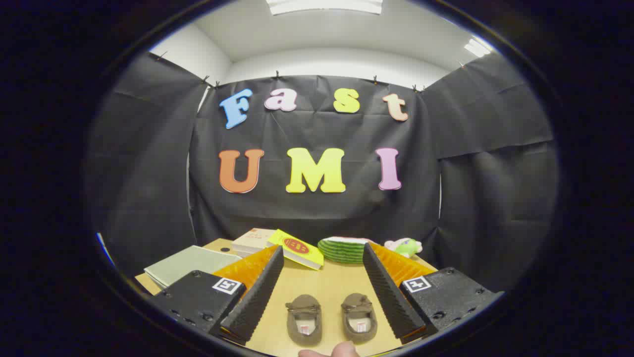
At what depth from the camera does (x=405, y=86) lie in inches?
41.37

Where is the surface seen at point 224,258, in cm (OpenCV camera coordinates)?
(-29.1, 24.8, 36.4)

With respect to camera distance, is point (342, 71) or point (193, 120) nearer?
point (193, 120)

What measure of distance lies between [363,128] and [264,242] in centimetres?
92.7

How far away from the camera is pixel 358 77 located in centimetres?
103.6

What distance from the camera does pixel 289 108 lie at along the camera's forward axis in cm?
94.1

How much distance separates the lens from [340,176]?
3.030 feet

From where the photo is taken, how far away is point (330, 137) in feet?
3.093

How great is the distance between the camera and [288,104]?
0.942 meters

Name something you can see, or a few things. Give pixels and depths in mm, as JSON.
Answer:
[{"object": "pale book", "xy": [253, 240], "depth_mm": 625}, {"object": "yellow booklet", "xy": [297, 249], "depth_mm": 632}]

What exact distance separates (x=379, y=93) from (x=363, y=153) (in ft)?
1.960

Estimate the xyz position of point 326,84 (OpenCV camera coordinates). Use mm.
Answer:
(24, -840, 969)

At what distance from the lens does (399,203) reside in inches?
36.63

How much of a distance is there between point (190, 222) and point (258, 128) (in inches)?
36.60

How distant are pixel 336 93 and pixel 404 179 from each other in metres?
0.815

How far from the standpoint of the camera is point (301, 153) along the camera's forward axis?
0.926 meters
